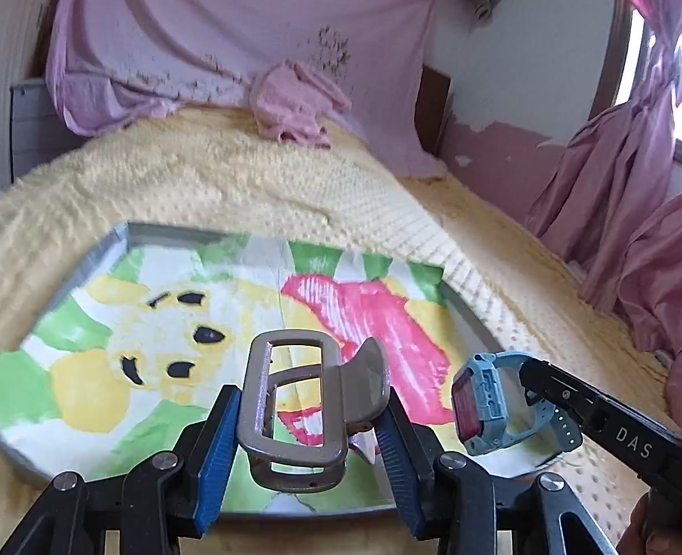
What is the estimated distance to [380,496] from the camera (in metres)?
0.16

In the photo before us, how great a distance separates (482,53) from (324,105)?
1.00 meters

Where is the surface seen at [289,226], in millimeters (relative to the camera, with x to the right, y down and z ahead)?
(-65, -66, 441)

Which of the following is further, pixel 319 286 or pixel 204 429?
pixel 319 286

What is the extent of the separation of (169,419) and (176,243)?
0.18m

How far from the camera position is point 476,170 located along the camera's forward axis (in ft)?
4.83

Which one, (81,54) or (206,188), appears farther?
(81,54)

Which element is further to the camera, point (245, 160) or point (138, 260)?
point (245, 160)

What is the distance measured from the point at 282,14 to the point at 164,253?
1.45 metres

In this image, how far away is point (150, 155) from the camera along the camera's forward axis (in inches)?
22.19

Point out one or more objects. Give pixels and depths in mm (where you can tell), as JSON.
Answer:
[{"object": "tray", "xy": [88, 263], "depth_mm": 213}, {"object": "yellow dotted blanket", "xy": [201, 179]}, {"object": "watch", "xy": [489, 404], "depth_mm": 157}]

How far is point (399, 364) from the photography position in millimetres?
281

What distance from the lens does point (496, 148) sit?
1.35m

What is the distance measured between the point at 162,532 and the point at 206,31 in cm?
152.2

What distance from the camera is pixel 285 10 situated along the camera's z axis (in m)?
1.18

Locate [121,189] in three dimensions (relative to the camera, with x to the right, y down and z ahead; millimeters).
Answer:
(-269, -117, 362)

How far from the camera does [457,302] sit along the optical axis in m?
0.36

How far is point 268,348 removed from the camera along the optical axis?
5.32 inches
